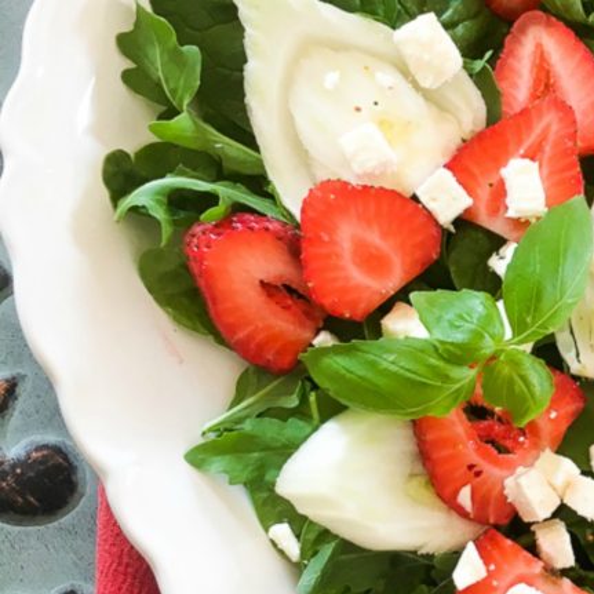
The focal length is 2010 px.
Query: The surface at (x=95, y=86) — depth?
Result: 437 mm
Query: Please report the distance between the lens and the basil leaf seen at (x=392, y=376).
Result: 419 mm
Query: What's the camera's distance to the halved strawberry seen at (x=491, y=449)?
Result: 447 mm
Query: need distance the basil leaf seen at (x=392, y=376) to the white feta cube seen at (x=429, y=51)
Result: 79 mm
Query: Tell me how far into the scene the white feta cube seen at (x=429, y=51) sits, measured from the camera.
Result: 450 mm
